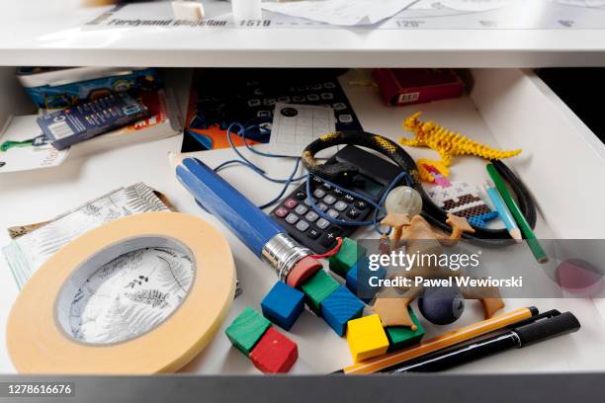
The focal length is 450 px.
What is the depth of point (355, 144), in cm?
34.8
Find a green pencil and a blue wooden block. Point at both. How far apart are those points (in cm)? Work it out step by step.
Green pencil: pixel (518, 215), depth ≈ 29.3 cm
Blue wooden block: pixel (341, 309), depth ≈ 24.0 cm
Offset across the image ≈ 12.9 cm
Depth offset = 29.3 - 24.0 = 5.3 cm
Total distance = √(offset across the image² + depth offset²) = √(12.9² + 5.3²) = 13.9 cm
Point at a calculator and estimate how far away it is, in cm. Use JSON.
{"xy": [335, 201], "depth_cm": 30.4}
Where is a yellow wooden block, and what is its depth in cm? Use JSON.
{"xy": [366, 338], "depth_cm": 22.6}
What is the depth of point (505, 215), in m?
0.298
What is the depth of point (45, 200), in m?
0.312
